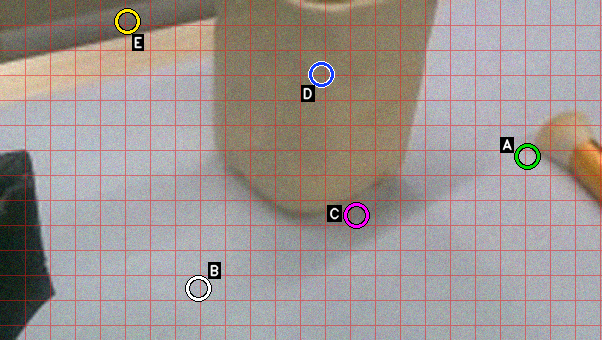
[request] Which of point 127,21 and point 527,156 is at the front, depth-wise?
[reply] point 527,156
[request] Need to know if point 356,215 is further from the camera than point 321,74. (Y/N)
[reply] Y
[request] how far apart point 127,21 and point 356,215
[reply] 1476mm
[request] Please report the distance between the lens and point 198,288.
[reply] 266mm
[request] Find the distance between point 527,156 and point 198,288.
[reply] 210mm
